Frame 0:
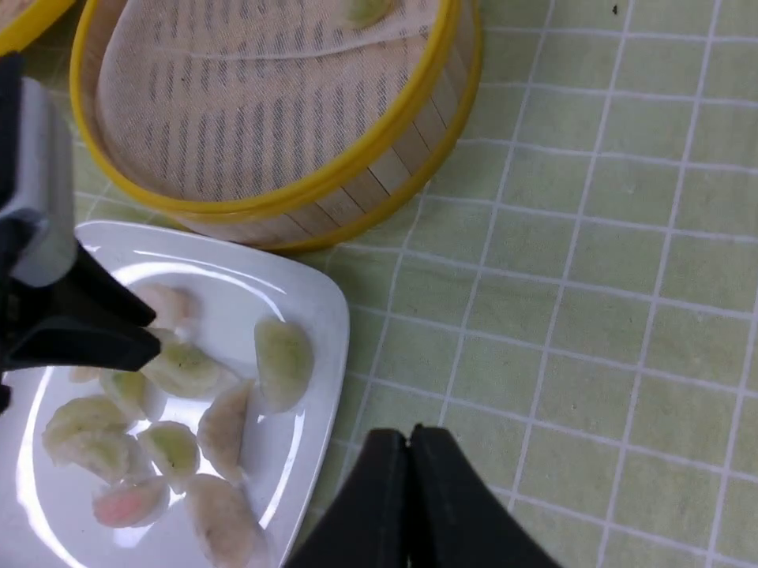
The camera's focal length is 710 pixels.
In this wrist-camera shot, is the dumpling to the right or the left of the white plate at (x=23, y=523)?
Right.
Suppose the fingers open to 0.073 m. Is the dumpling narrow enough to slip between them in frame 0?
Yep.
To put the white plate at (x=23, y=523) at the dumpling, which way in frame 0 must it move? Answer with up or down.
Up.
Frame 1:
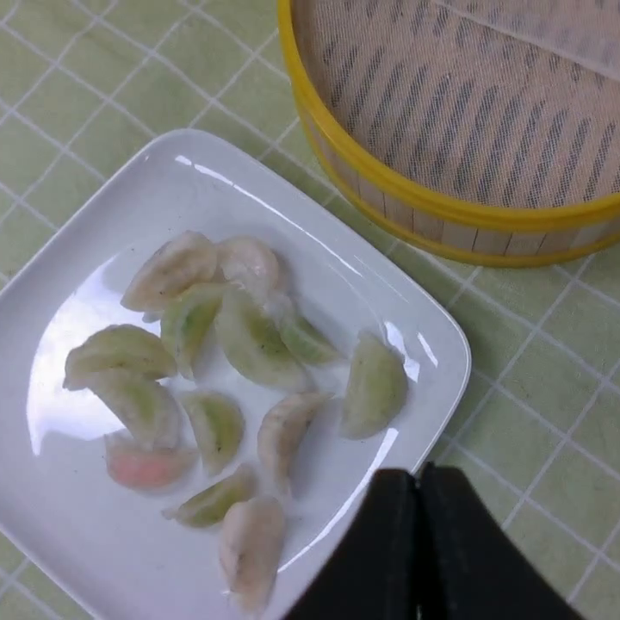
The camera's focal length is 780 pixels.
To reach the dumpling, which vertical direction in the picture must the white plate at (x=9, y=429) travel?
Up.
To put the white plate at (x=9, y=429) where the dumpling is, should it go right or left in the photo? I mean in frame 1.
Right.
